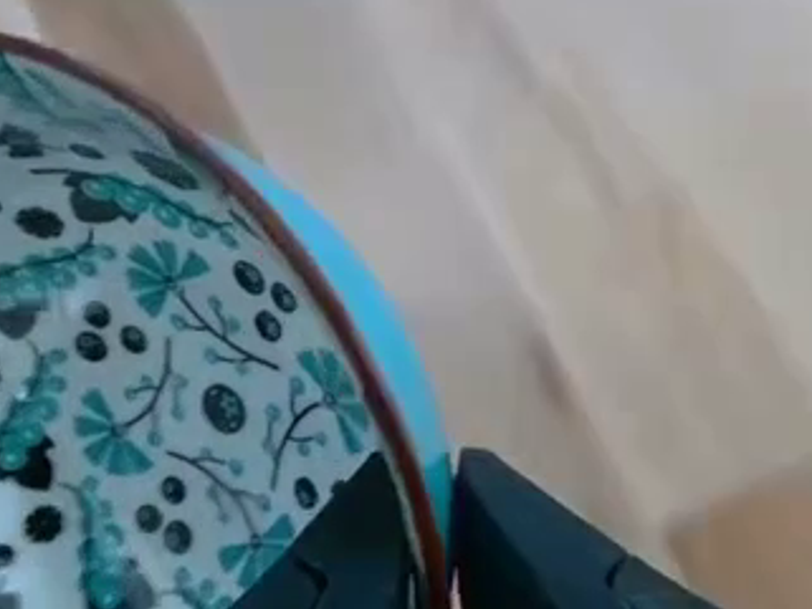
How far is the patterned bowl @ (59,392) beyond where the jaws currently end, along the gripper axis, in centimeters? Approximately 4.1 centimeters.
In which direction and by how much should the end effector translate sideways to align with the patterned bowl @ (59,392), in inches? Close to 2.5 inches to the left.
